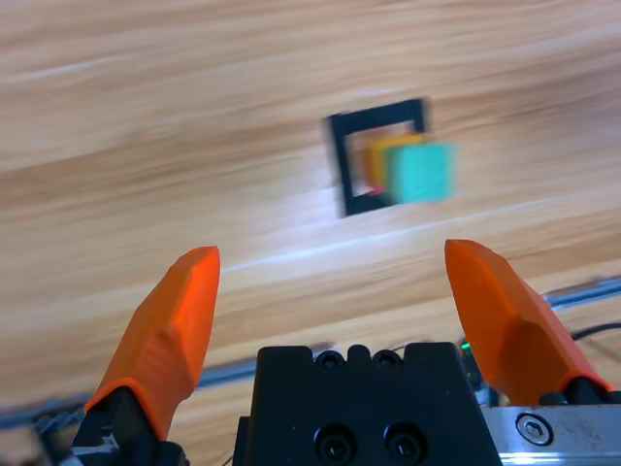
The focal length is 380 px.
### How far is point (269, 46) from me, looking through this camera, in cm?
35.0 cm.

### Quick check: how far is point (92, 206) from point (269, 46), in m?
0.231 m.

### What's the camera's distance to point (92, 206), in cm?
37.5 cm.

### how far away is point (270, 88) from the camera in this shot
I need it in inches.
14.2 in.

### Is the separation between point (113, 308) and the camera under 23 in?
Yes.

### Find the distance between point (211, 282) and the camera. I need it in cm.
12.5 cm.

